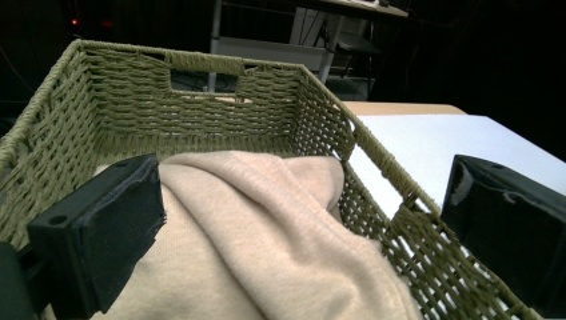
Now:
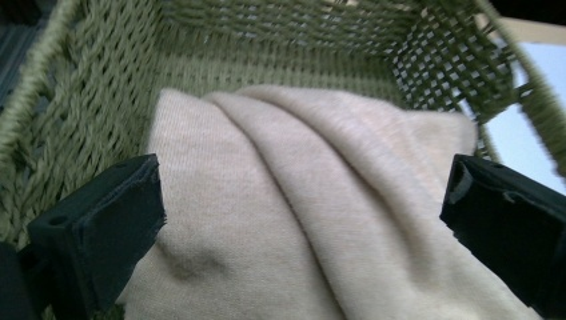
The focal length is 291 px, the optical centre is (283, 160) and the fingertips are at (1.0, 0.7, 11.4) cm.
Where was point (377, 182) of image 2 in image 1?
[256, 195]
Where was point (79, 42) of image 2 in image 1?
[35, 135]
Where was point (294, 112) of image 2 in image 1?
[199, 166]
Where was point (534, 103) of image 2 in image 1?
[361, 138]
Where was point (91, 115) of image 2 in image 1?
[40, 185]
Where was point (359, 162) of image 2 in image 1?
[243, 185]
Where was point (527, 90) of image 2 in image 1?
[356, 131]
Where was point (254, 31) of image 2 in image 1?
[178, 130]
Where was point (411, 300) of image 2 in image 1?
[295, 272]
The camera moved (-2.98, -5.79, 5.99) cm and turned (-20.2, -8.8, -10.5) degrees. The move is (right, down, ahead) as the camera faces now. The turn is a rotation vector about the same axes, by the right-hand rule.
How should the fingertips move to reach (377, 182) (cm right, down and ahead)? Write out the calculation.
In image 1: (256, 195)
Lens distortion: small
With the camera's turn undone = (256, 195) rotated by (20.2, 8.8, 10.5) degrees = (304, 90)
Shift in y = 90 - 182 = -92 px
Pixels from centre = 90 - 160 = -70 px
Depth = (focal length * move down - pixels from centre * move ahead) / shift = (291 * (-5.79) - (-70) * 5.99) / (-92) = (-1684.89 - (-419.3)) / (-92) = -1265.59 / (-92) = 13.8 cm
Right of the camera = (x - centre x) * depth / focal length = (377 - 283) * 13.8 / 291 = 4.5 cm
Down from the camera = (y - centre y) * depth / focal length = (182 - 160) * 13.8 / 291 = 1.0 cm
Offset = (right, down, depth) - fingertips = (4.5, 1.0, 13.8) - (1.0, 0.7, 11.4) = (3.5, 0.3, 2.4) cm
Between the fingers? no
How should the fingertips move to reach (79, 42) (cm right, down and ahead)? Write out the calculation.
In image 1: (35, 135)
Lens distortion: small
With the camera's turn undone = (35, 135) rotated by (20.2, 8.8, 10.5) degrees = (98, -10)
Shift in y = -10 - 42 = -52 px
Pixels from centre = -10 - 160 = -170 px
Depth = (focal length * move down - pixels from centre * move ahead) / shift = (291 * (-5.79) - (-170) * 5.99) / (-52) = (-1684.89 - (-1018.3)) / (-52) = -666.59 / (-52) = 12.8 cm
Right of the camera = (x - centre x) * depth / focal length = (79 - 283) * 12.8 / 291 = -9.0 cm
Down from the camera = (y - centre y) * depth / focal length = (42 - 160) * 12.8 / 291 = -5.2 cm
Offset = (right, down, depth) - fingertips = (-9.0, -5.2, 12.8) - (1.0, 0.7, 11.4) = (-10.0, -5.9, 1.4) cm
Between the fingers? no
